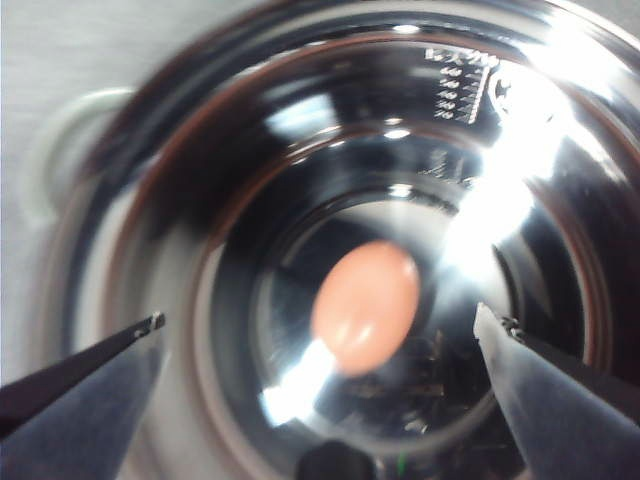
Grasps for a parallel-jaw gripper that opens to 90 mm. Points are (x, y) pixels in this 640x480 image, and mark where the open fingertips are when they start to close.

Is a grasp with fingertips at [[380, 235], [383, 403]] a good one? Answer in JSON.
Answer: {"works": true}

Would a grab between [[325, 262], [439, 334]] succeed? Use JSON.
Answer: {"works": true}

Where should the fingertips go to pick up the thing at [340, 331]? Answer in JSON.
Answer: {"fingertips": [[314, 278], [430, 350]]}

